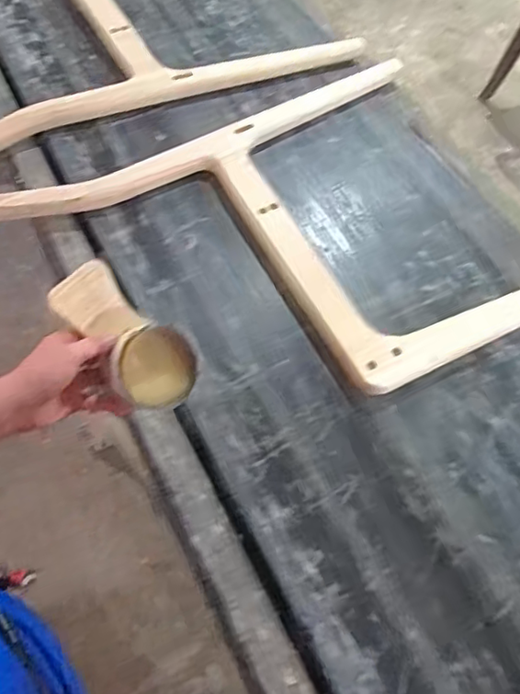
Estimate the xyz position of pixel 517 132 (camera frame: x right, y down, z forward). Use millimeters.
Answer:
(917, -774, 2044)

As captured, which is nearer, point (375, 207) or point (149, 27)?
point (375, 207)

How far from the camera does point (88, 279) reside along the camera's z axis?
0.588 metres

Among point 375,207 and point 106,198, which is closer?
point 106,198

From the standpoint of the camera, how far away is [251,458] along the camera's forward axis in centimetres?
72.6

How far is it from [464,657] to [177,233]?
0.606 metres

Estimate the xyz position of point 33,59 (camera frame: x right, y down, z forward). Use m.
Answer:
(-0.402, -0.510, 0.953)

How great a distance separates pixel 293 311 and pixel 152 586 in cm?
79.6

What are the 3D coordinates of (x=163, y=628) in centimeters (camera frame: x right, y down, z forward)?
(-19.9, 55.1, 129.4)

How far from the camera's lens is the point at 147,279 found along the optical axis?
805 millimetres

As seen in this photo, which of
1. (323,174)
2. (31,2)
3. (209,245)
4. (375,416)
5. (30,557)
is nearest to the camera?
(375,416)

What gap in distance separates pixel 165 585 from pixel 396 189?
0.940m

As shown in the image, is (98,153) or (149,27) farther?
(149,27)

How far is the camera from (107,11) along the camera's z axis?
39.38 inches

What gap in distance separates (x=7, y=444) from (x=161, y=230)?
31.20 inches

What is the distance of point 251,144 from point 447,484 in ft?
1.868

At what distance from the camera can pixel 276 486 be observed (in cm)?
71.7

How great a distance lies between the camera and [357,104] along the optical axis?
3.293 ft

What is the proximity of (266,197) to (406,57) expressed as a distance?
5.555ft

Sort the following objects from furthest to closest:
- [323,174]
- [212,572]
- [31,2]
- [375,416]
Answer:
[31,2] → [323,174] → [375,416] → [212,572]

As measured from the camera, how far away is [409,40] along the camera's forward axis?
2.113 metres

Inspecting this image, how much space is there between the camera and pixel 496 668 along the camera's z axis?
674 millimetres

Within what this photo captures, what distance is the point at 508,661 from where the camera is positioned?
678mm
